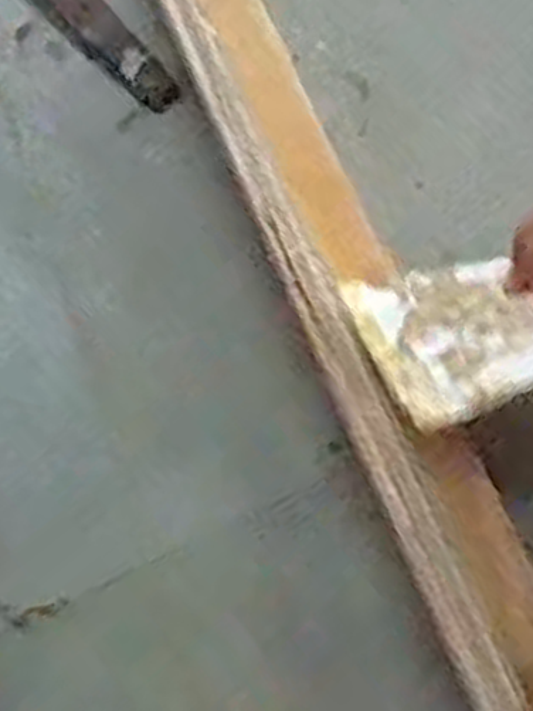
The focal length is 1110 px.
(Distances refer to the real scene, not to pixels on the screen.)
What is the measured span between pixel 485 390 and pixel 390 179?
0.17 m

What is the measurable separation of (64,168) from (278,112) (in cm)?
10.4

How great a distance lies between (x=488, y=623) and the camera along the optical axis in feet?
1.38

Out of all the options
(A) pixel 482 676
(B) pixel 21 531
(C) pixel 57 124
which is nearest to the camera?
(A) pixel 482 676

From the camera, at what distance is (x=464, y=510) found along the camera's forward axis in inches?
17.15

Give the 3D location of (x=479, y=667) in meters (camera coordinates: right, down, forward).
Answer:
(0.078, 0.112, 0.415)

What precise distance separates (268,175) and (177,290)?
7.6 centimetres

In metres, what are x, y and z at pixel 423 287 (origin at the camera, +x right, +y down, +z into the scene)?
(0.065, -0.028, 0.458)

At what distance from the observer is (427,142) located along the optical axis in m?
0.51

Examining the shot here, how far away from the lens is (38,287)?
1.666 feet

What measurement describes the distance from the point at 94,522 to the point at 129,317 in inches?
3.50

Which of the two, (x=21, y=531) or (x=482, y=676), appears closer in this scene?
(x=482, y=676)

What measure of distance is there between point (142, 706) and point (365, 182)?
236 millimetres

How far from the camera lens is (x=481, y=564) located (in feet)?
1.41

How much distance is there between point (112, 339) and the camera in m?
0.50

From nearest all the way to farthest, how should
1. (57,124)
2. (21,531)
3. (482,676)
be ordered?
1. (482,676)
2. (21,531)
3. (57,124)

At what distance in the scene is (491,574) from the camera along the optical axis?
17.00 inches

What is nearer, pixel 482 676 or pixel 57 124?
pixel 482 676

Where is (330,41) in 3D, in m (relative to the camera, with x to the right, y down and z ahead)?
(0.030, -0.150, 0.519)

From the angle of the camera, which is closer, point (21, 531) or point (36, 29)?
point (21, 531)

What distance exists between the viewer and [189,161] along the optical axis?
20.11 inches

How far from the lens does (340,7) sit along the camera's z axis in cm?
52.4

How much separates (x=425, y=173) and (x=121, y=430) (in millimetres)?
177
